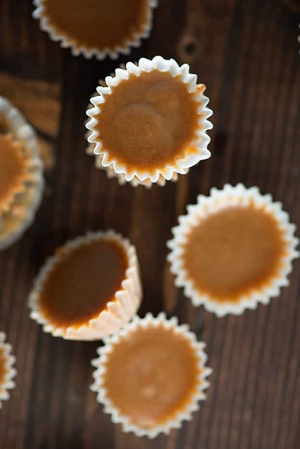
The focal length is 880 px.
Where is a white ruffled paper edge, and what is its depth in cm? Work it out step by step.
Location: (218, 205)
Edge pixels: (214, 313), (245, 187)
Size in the image = √((245 − 214)² + (313 − 187)²) = 130 px
Real size ≈ 5.1 cm
Depth = focal length × real size ÷ size in the image = 880 × 5.1 ÷ 130 = 34.5 cm
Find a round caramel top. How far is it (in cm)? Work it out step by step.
Location: (148, 121)
Edge pixels: (103, 147), (195, 93)
Size in the image = √((195 − 103)² + (147 − 93)²) = 107 px
Real size ≈ 3.4 cm
Depth = focal length × real size ÷ size in the image = 880 × 3.4 ÷ 107 = 28.0 cm
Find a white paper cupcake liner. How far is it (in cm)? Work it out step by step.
Location: (201, 119)
Edge pixels: (149, 60), (156, 182)
Size in the image = √((156 − 149)² + (182 − 60)²) = 122 px
Real size ≈ 3.9 cm
Depth = focal length × real size ÷ size in the image = 880 × 3.9 ÷ 122 = 28.1 cm
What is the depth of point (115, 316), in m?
0.319
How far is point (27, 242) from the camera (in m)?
0.357
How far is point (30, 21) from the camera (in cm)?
35.2
